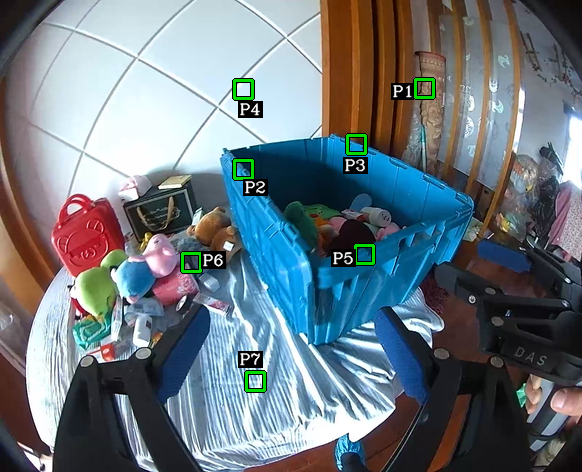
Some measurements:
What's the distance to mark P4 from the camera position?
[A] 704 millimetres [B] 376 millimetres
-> [A] 704 millimetres
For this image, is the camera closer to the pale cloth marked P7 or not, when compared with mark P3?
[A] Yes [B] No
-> [A] Yes
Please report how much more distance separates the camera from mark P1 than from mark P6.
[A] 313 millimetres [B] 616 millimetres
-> [A] 313 millimetres
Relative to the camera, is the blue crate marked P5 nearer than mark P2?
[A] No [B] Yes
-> [B] Yes
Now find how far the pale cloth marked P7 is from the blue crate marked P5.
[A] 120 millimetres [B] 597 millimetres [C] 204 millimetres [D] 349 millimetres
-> [D] 349 millimetres
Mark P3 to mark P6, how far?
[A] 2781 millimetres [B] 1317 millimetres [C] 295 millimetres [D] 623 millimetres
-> [D] 623 millimetres
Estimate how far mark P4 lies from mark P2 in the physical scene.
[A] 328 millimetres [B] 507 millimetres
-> [B] 507 millimetres
